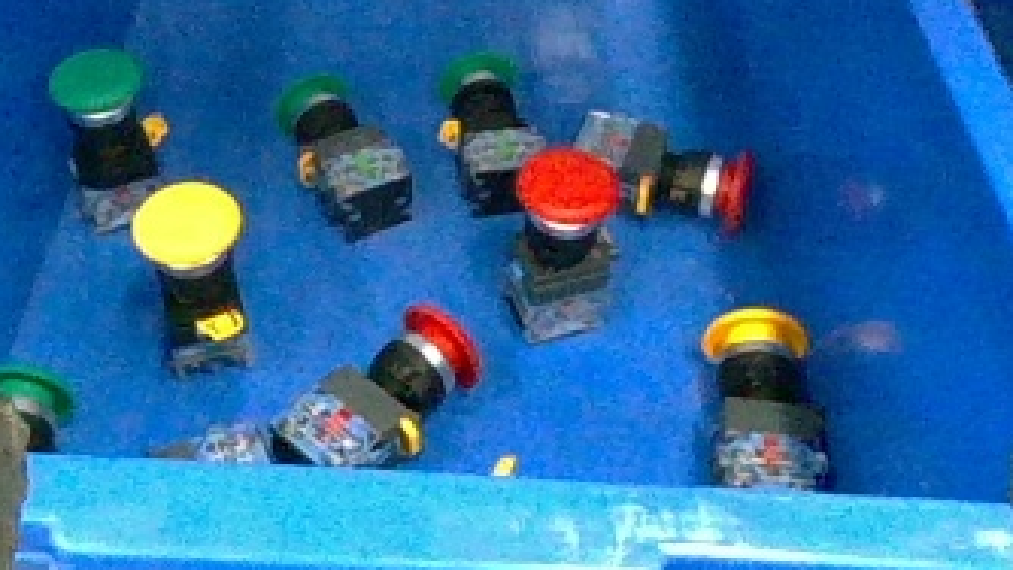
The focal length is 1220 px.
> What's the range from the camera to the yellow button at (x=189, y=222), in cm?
45.7 cm
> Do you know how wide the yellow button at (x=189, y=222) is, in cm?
4.1 cm
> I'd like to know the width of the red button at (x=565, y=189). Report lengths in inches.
1.5 in
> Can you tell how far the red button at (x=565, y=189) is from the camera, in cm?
47.3 cm
